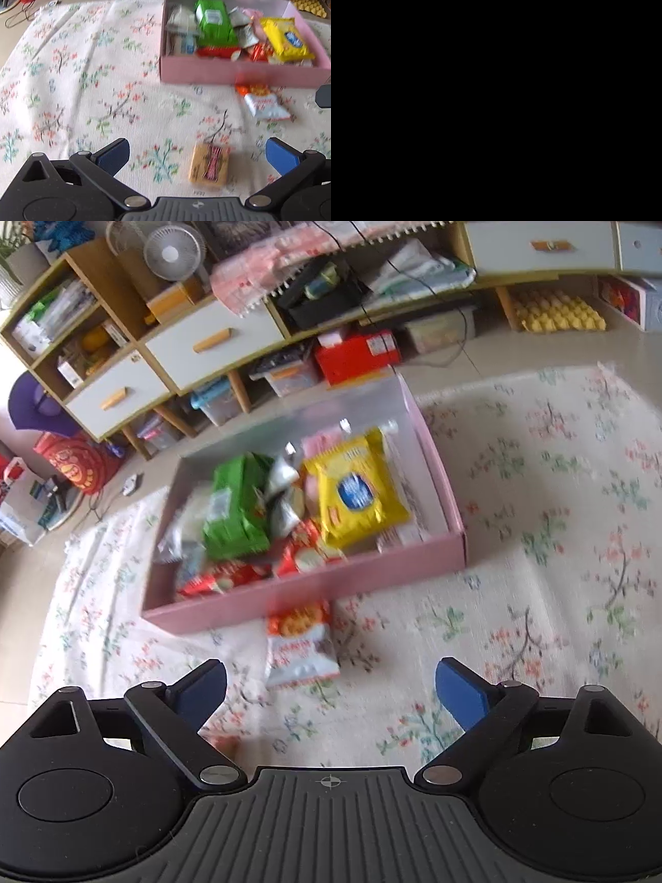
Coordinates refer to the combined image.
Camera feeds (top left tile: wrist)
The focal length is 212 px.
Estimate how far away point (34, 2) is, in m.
0.949
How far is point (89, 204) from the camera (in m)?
0.053
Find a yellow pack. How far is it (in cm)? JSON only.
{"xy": [287, 39], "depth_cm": 28.0}
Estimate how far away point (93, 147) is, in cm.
19.9
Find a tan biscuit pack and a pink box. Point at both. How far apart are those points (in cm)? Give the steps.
Tan biscuit pack: pixel (209, 166), depth ≈ 18.5 cm
Pink box: pixel (241, 70), depth ≈ 25.1 cm
Offset across the image ≈ 10.2 cm
Depth offset = 25.1 - 18.5 = 6.6 cm
Straight-line distance = √(offset across the image² + depth offset²) = √(10.2² + 6.6²) = 12.1 cm
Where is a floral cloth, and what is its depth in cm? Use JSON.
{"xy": [71, 82], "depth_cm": 24.7}
